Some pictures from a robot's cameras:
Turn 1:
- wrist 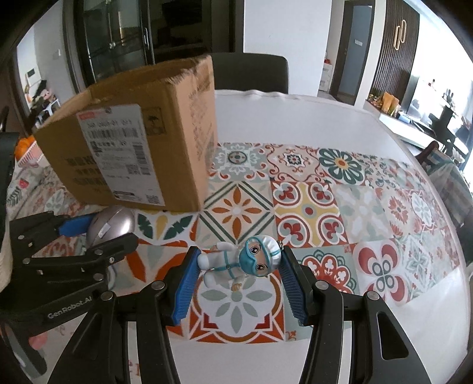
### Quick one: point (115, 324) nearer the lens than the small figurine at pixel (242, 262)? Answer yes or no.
yes

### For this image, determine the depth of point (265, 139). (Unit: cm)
Roughly 31.7 cm.

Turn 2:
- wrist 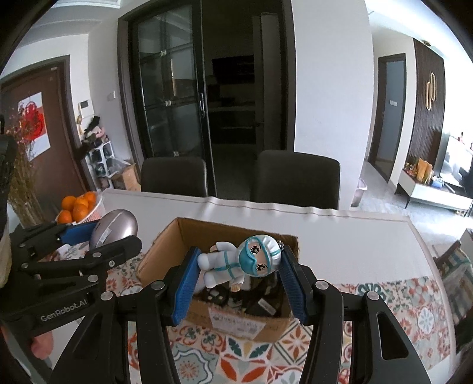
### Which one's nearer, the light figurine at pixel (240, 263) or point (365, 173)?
The light figurine at pixel (240, 263), it seems.

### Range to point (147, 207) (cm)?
It's 64.7 cm away.

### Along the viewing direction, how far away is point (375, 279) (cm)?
Somewhere near 33.8 cm.

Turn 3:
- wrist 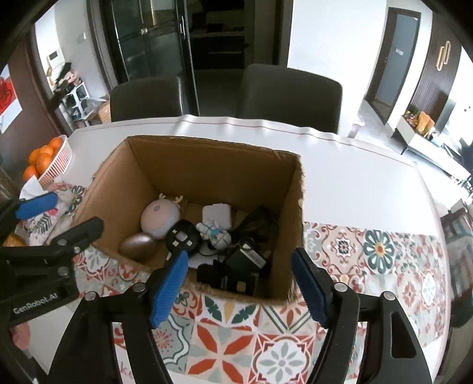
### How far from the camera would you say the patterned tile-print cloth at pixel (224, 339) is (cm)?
The depth is 21.1 cm.

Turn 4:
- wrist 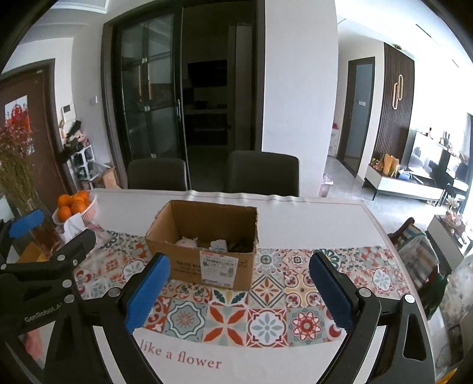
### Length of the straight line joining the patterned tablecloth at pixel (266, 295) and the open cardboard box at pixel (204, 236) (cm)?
~24.3 cm

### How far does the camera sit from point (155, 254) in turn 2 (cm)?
The depth is 28.5 cm.

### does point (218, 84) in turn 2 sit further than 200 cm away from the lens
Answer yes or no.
yes

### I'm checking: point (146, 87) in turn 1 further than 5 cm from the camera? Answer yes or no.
yes

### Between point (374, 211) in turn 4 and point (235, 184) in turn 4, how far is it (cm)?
Best guess: 201.3 cm.

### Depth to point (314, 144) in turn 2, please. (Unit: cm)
It's about 125.2 cm away.

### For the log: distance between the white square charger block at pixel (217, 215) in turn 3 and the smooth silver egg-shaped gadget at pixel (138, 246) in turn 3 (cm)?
Close to 12.9 cm.

